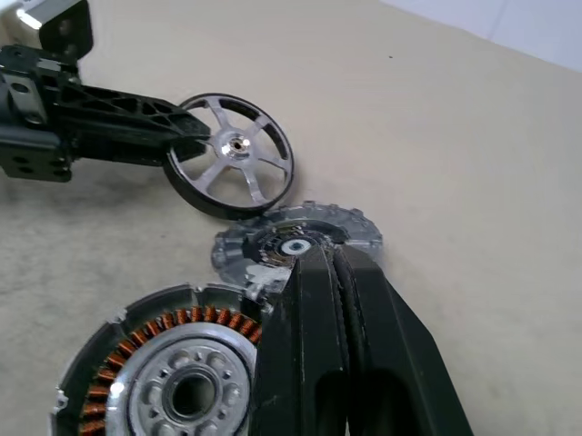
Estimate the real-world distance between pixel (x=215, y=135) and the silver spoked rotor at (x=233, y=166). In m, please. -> Pixel (x=215, y=135) and the silver spoked rotor at (x=233, y=166) are 0.022 m apart.
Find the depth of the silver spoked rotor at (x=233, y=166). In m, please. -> The silver spoked rotor at (x=233, y=166) is at a depth of 0.220 m.
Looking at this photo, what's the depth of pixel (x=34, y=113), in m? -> The depth of pixel (x=34, y=113) is 0.175 m.
